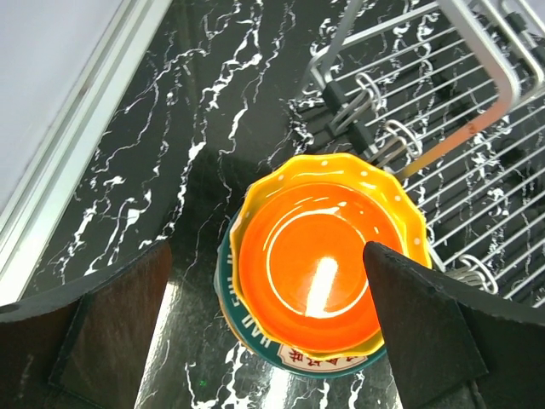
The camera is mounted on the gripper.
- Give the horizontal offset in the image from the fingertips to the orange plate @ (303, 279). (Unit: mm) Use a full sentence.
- The TCP must translate sideways to align with the orange plate @ (303, 279), by 28 millimeters to the right.
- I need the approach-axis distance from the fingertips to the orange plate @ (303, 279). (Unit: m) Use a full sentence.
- The along-axis distance from the fingertips to the orange plate @ (303, 279) works out to 0.063 meters.
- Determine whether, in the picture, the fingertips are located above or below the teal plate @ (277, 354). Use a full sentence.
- The fingertips appear above the teal plate @ (277, 354) in the picture.
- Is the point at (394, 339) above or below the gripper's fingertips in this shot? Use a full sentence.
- The point at (394, 339) appears below the gripper's fingertips in the shot.
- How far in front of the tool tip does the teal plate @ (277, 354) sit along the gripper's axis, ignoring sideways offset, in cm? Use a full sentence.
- Ignoring sideways offset, the teal plate @ (277, 354) is ahead of the fingertips along the gripper's pointing direction by 1.3 centimeters.
